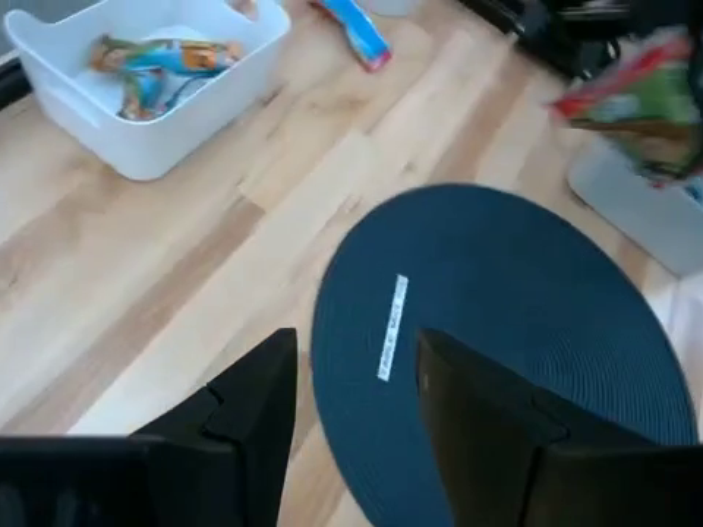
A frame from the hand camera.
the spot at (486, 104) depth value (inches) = 23
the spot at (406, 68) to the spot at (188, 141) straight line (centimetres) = 30
